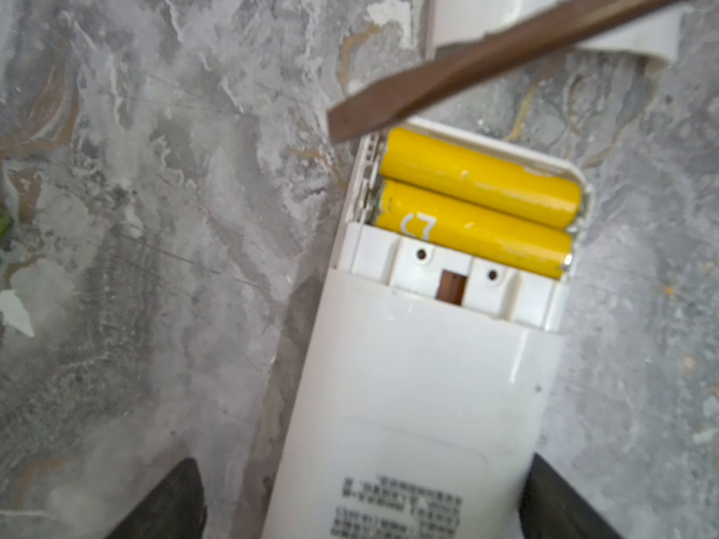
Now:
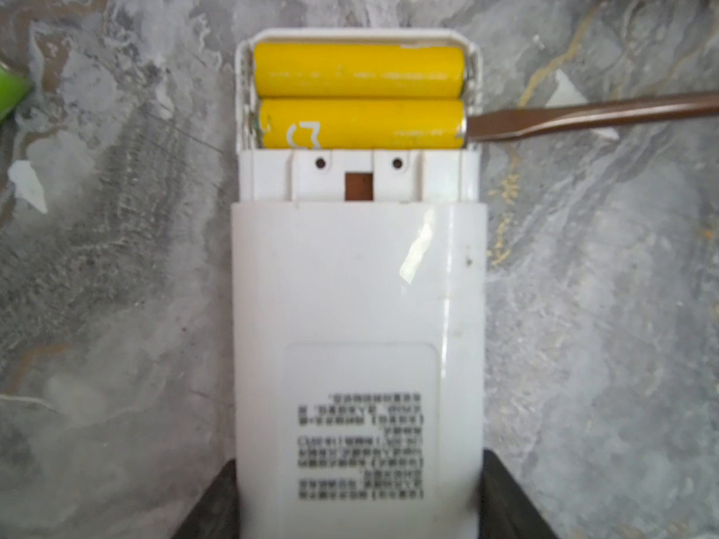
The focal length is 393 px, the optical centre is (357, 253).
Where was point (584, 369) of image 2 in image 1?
[561, 433]
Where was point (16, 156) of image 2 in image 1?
[1, 286]
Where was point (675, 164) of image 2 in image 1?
[628, 227]
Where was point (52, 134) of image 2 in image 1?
[32, 263]
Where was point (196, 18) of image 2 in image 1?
[156, 140]
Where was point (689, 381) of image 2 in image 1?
[665, 434]
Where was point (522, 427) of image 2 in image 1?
hidden
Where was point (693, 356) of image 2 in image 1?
[667, 410]
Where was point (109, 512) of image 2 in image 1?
out of view
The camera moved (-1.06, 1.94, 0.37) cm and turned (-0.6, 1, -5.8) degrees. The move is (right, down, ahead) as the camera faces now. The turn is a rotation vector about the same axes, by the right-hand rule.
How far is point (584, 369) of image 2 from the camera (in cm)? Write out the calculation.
Same point in image 1: (561, 433)
Lens distortion: small, but non-square pixels can throw off triangulation
Depth ≈ 9.6 cm
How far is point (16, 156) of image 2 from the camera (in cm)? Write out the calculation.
Same point in image 1: (1, 286)
Lens distortion: small
With the camera's turn undone = (1, 286) rotated by (0.6, -1, 5.8) degrees = (-13, 245)
Shift in y = 245 − 156 = 89 px
Pixels from centre = 245 − 253 = -8 px
Depth = (focal length × move down − pixels from centre × move ahead) / shift = (393 × 1.94 − (-8) × 0.37) / 89 = (762.42 − (-2.96)) / 89 = 765.38 / 89 = 8.6 cm
